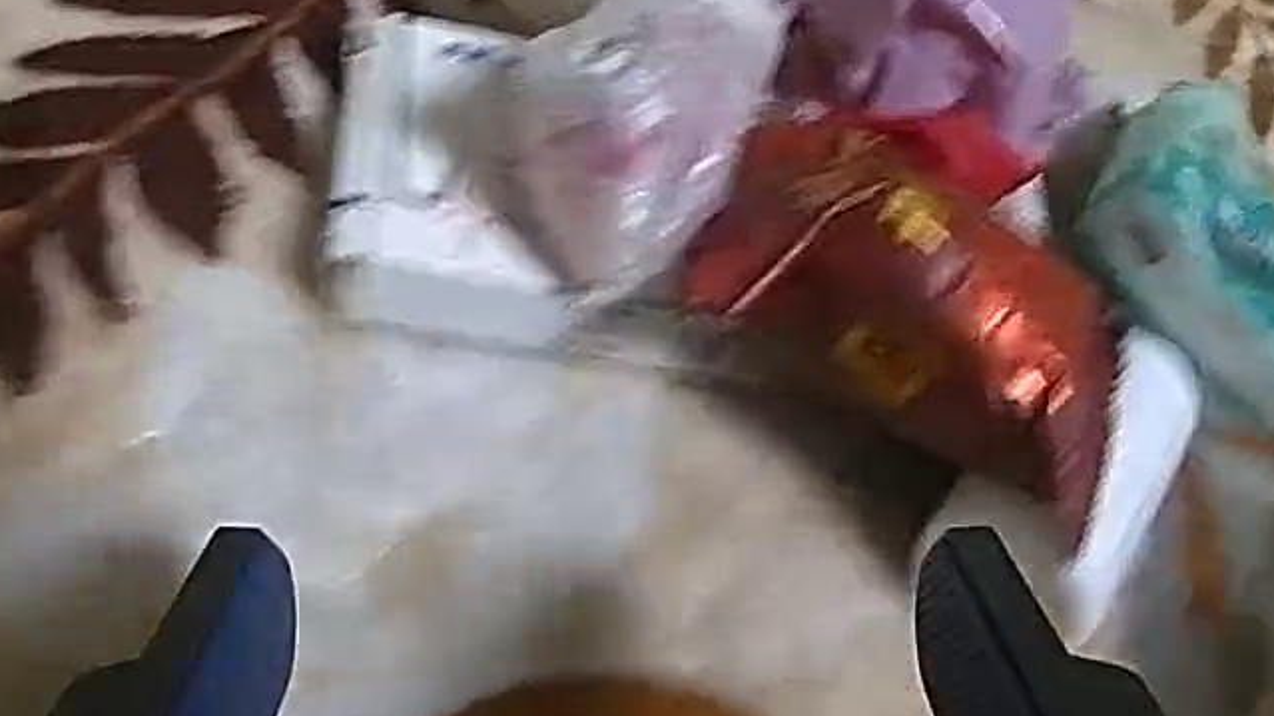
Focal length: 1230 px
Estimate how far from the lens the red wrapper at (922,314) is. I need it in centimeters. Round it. 16 cm
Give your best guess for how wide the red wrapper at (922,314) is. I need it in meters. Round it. 0.03 m
